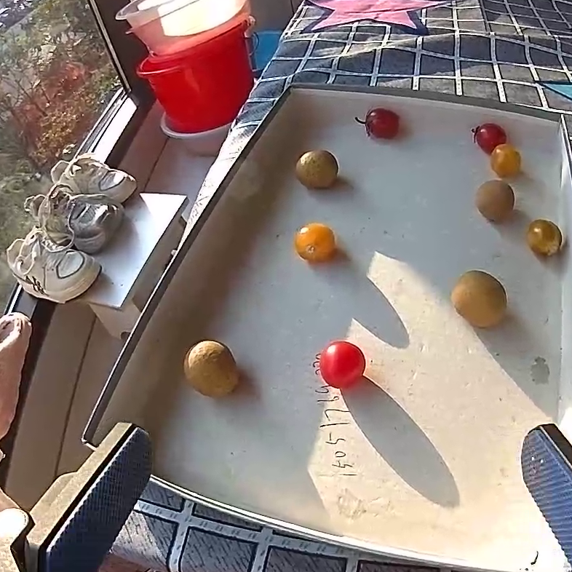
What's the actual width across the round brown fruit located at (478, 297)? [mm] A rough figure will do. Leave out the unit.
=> 28
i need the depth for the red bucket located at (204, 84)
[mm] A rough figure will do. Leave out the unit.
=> 1069
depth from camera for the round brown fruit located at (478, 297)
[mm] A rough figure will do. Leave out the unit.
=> 206
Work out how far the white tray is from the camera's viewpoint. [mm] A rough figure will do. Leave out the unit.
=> 186
